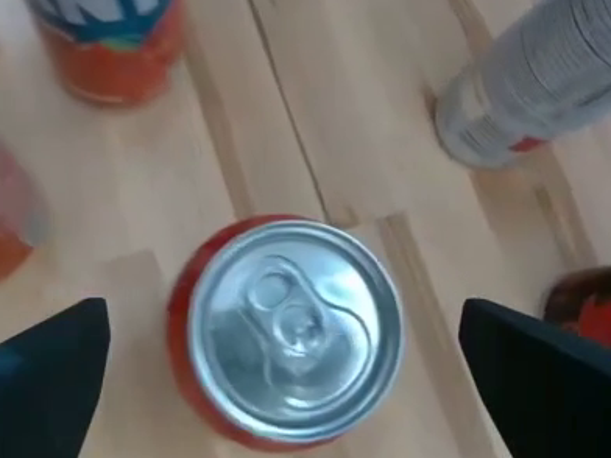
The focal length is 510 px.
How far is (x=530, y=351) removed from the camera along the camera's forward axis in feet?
0.292

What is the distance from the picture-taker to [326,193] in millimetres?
267

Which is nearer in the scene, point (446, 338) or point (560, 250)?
point (446, 338)

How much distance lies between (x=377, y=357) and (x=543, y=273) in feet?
0.641

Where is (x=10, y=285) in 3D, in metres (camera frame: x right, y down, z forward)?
(-0.135, 0.026, 0.216)

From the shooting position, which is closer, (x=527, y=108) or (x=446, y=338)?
(x=527, y=108)

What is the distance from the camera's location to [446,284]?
27.4 cm

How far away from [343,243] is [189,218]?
0.131 meters

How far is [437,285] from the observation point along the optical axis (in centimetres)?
27.2

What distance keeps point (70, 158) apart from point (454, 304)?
208 mm

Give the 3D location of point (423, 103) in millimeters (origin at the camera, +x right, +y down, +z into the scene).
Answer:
(65, -70, 294)

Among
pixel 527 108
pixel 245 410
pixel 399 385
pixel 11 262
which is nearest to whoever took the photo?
pixel 245 410

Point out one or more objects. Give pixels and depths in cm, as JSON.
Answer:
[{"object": "red can", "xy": [289, 332], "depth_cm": 12.2}]

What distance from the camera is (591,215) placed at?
0.307m

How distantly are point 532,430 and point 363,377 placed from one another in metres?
0.045

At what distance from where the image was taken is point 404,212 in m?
0.276

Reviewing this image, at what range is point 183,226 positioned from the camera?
24.3cm

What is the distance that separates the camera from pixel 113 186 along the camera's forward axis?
238 millimetres
